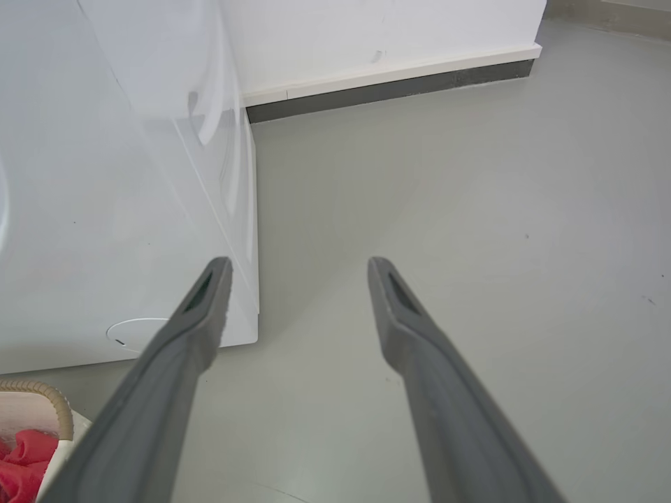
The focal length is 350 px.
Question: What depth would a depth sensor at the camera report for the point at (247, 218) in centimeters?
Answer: 50.7

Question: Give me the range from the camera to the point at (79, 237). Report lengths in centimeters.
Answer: 24.4

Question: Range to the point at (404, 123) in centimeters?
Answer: 78.7

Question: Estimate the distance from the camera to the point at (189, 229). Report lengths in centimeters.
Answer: 26.0

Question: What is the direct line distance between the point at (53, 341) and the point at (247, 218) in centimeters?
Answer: 29.3

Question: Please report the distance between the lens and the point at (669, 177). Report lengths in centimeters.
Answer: 64.5

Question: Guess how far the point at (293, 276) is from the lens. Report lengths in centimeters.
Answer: 55.8

